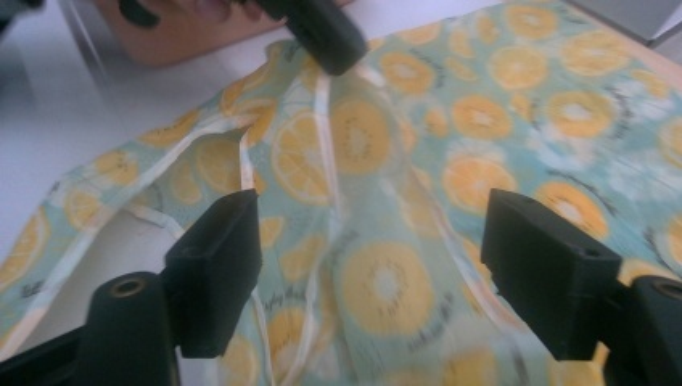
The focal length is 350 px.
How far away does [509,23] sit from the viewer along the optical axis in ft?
1.054

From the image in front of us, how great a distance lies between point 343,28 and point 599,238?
7.95 inches

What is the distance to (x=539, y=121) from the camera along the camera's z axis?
0.899 feet

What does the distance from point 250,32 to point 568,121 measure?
0.921 ft

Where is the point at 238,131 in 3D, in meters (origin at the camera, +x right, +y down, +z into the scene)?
(-0.068, -0.041, 0.233)

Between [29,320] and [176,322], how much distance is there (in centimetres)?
17.4

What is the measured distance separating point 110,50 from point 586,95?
0.404 meters

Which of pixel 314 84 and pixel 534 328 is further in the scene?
pixel 314 84

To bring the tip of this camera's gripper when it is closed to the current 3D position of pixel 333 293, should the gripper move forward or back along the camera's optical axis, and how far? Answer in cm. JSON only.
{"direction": "forward", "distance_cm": 6.9}

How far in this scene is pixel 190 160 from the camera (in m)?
0.228

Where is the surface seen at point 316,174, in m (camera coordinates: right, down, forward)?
(-0.014, -0.010, 0.201)

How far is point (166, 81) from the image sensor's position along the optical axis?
29.1 centimetres

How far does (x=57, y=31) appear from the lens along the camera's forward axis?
0.316 m

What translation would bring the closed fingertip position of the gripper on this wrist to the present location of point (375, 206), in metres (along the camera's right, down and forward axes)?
(0.011, 0.001, 0.086)

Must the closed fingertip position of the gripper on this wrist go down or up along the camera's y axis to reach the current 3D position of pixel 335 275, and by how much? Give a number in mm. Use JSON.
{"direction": "down", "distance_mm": 37}

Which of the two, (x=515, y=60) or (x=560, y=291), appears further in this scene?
(x=515, y=60)

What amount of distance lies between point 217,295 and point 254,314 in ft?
0.424

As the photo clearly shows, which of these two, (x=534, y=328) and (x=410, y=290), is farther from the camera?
(x=410, y=290)

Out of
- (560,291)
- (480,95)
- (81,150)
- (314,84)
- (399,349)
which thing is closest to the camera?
(560,291)

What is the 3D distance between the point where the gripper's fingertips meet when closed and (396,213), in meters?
0.088

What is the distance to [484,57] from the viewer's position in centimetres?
30.8

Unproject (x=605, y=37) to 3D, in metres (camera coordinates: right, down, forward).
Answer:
(0.229, -0.134, 0.299)

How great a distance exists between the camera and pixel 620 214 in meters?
0.226

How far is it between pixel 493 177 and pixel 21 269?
0.977ft

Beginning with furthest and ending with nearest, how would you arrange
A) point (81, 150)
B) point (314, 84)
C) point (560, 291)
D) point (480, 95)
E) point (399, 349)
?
point (480, 95)
point (81, 150)
point (314, 84)
point (399, 349)
point (560, 291)

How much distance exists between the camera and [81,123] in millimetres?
264

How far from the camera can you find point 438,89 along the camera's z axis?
28.6 cm
